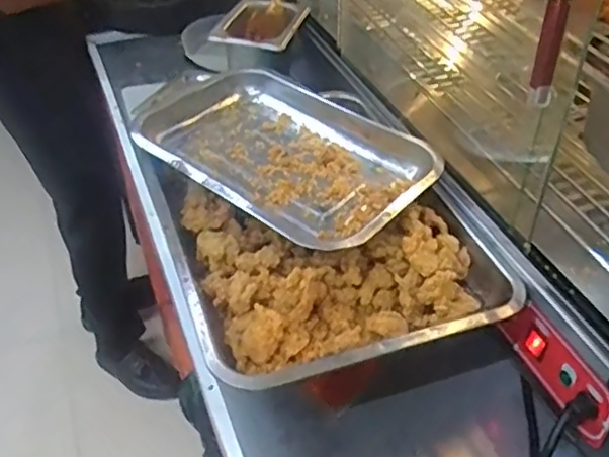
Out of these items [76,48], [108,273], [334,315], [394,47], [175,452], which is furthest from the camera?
[108,273]

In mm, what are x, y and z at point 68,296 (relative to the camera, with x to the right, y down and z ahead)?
(-649, 188, 1748)

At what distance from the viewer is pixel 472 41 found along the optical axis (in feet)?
2.853

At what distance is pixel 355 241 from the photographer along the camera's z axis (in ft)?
1.885

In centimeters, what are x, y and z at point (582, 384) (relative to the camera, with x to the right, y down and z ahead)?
(23.7, 13.4, 54.4)

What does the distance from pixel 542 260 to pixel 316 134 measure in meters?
0.284

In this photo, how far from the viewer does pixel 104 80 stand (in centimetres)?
110.2

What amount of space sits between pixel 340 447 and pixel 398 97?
18.47 inches

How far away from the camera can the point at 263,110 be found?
29.79 inches

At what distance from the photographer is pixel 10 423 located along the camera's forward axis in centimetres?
165.0

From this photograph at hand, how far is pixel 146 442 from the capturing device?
1.565m

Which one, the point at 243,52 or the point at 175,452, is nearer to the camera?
the point at 243,52

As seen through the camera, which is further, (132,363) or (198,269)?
(132,363)

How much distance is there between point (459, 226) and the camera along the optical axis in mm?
647

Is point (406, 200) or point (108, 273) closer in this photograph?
point (406, 200)

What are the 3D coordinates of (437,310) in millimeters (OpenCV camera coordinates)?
(119, 74, 569)

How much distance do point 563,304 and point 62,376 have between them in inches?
56.97

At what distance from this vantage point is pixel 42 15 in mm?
1151

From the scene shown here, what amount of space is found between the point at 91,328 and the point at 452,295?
134.7cm

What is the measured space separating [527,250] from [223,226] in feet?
0.967

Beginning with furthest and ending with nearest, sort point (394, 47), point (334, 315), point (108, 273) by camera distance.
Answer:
point (108, 273), point (394, 47), point (334, 315)

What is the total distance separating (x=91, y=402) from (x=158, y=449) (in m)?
0.231

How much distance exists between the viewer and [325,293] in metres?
0.585
